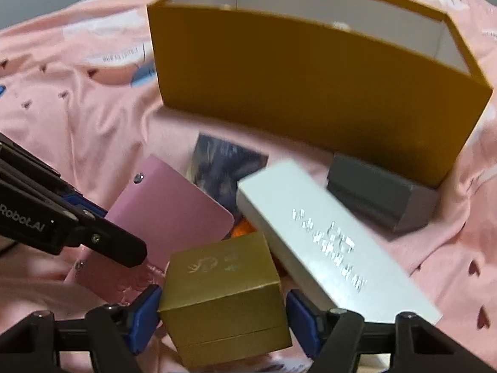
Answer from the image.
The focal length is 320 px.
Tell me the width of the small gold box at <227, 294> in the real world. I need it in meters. Approx. 0.050 m
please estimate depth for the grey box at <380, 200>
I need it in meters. Approx. 0.208 m
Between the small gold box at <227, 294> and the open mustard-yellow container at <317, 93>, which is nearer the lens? The small gold box
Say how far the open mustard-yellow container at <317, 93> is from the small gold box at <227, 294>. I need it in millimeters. Approx. 193 mm
